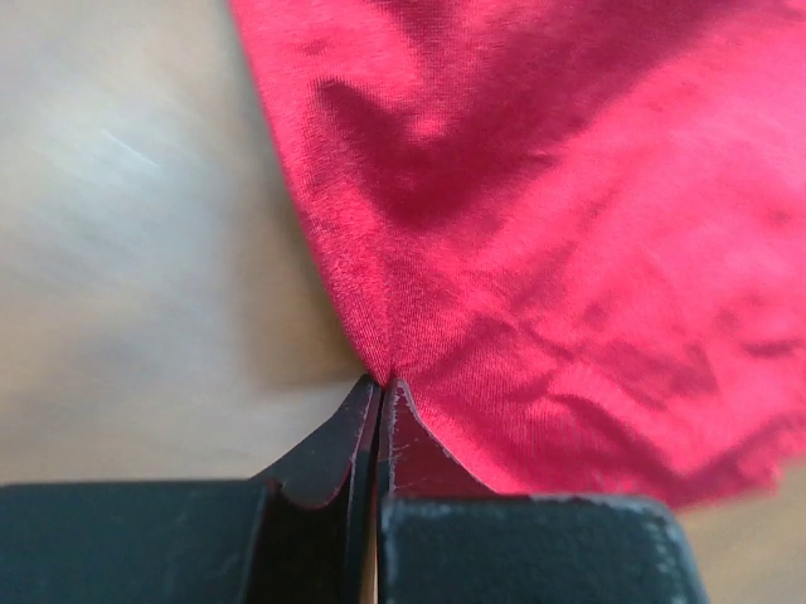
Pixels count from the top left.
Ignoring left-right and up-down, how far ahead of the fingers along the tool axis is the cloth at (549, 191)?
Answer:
3.8 cm
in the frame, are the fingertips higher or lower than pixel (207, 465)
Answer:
higher
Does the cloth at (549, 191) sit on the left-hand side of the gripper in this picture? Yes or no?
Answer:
no
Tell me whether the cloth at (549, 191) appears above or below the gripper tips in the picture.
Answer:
above
